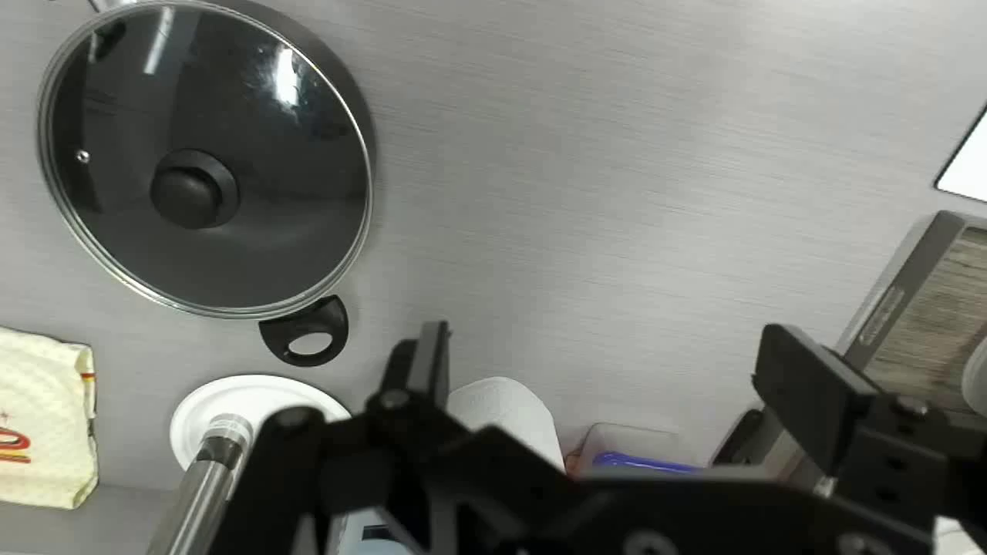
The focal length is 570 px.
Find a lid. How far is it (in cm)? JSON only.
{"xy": [261, 230], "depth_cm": 46.5}
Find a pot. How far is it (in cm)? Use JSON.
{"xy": [344, 81], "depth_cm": 45.1}
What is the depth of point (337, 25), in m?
0.477
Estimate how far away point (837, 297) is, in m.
0.639
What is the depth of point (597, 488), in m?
0.088
